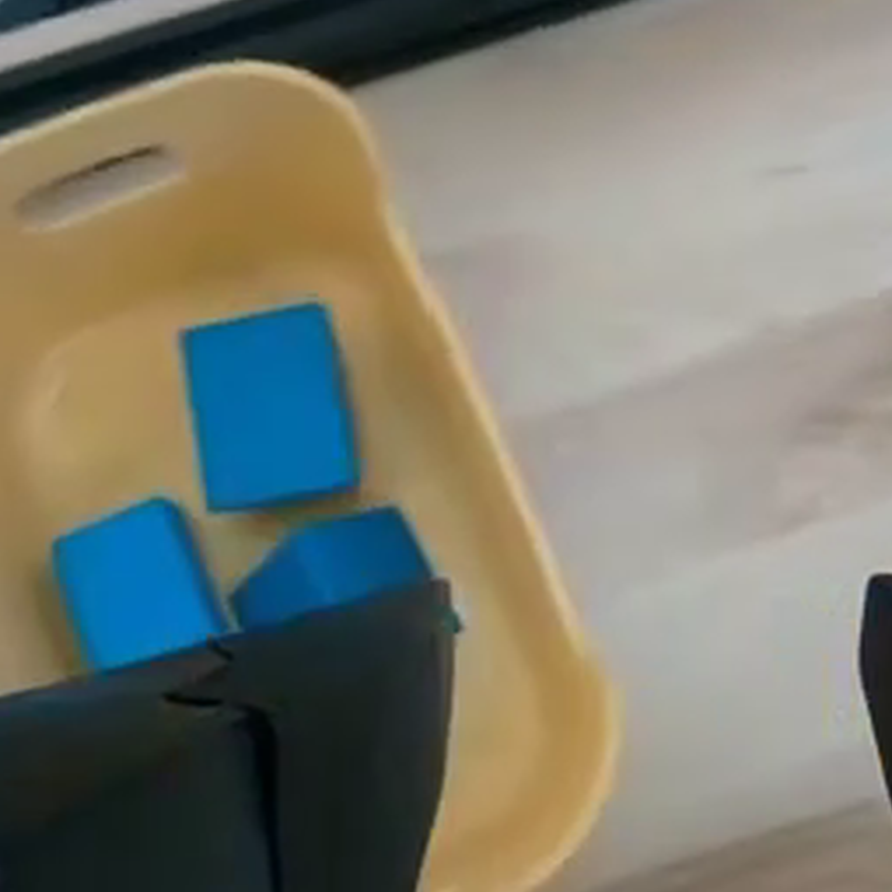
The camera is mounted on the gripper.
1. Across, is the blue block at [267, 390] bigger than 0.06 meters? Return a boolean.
false
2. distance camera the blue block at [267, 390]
0.237 meters
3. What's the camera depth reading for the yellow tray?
0.239 meters
